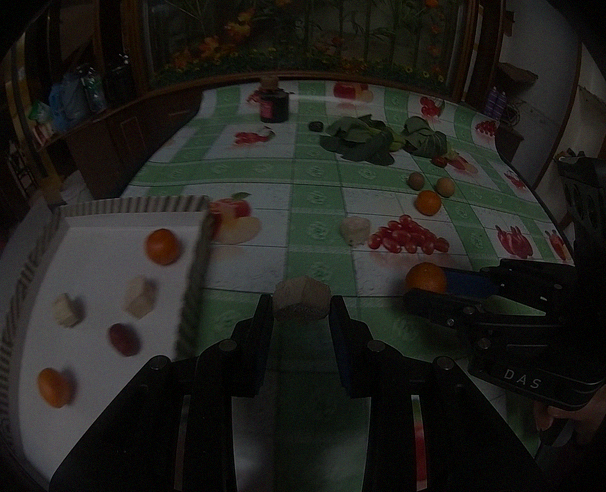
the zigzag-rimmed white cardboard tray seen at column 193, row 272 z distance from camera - 154 millimeters.
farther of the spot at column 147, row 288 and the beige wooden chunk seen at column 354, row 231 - The beige wooden chunk seen at column 354, row 231.
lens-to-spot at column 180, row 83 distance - 878 millimeters.
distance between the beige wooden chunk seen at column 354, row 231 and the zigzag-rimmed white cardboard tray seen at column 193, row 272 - 135 millimeters.
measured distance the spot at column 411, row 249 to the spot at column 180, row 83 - 1313 millimeters.
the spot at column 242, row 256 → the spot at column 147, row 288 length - 88 millimeters.
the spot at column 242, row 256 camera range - 200 millimeters.
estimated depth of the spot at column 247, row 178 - 274 millimeters.
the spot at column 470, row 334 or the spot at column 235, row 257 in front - The spot at column 470, row 334.
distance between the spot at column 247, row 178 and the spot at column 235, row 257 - 120 millimeters.
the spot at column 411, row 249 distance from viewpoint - 211 millimeters.
